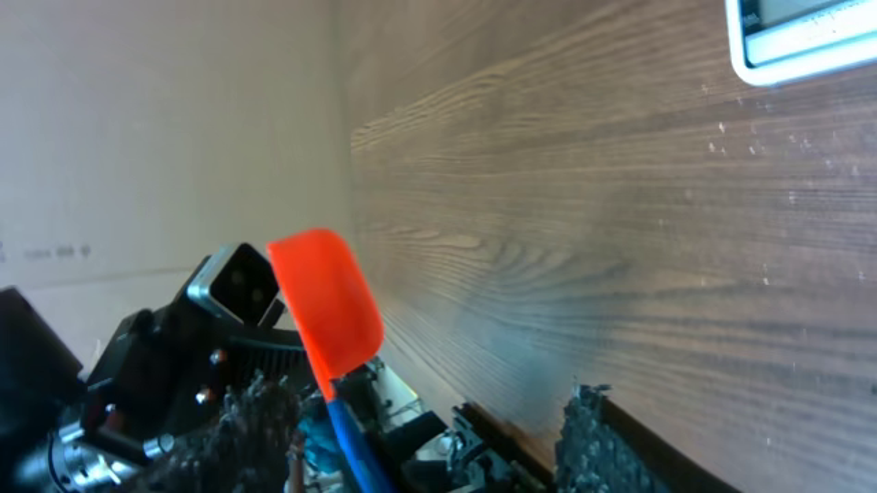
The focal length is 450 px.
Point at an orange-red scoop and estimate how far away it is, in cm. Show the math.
Location: (318, 273)
Edge pixels: (303, 233), (356, 368)
Size in pixels = √((356 - 303)² + (368 - 233)²) = 145 px
Actual size ≈ 5.8 cm
Depth = focal length × actual size / size in pixels = 450 × 5.8 / 145 = 18.0 cm
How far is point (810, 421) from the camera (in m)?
0.207
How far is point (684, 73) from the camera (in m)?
0.241
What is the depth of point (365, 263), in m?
0.835
